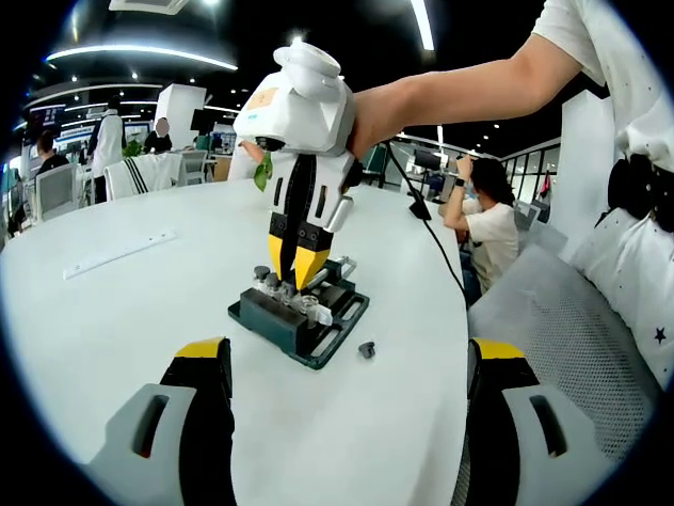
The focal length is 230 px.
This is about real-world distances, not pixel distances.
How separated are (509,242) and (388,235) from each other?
2.464 ft

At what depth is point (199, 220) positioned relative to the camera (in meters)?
0.525

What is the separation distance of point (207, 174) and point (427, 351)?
12.911 ft

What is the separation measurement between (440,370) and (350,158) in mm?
242

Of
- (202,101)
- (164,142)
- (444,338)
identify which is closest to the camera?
(444,338)

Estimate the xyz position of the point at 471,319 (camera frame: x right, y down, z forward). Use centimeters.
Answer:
(22.6, 11.4, 32.0)

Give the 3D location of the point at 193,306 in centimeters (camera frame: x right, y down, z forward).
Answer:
(-18.7, 7.1, 24.5)

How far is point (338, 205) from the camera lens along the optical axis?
17.9 cm

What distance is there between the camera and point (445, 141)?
5.505 m

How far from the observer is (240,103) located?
16.493ft

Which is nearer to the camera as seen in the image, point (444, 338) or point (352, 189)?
point (444, 338)

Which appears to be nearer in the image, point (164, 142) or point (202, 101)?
point (164, 142)

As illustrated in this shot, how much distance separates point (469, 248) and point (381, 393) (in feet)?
3.746

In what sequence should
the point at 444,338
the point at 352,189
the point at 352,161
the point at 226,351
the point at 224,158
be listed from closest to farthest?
the point at 226,351 → the point at 352,161 → the point at 444,338 → the point at 352,189 → the point at 224,158

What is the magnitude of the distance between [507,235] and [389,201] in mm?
714

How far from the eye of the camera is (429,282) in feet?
1.380

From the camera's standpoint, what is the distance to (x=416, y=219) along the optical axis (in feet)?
3.199

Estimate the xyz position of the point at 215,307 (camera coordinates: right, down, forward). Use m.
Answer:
(-0.157, 0.071, 0.256)

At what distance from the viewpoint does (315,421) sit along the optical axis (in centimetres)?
15.1

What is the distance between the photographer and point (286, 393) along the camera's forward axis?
0.567ft

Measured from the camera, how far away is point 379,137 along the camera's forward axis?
173mm

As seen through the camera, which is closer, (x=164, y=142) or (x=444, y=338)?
(x=444, y=338)

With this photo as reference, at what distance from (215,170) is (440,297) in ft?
15.519
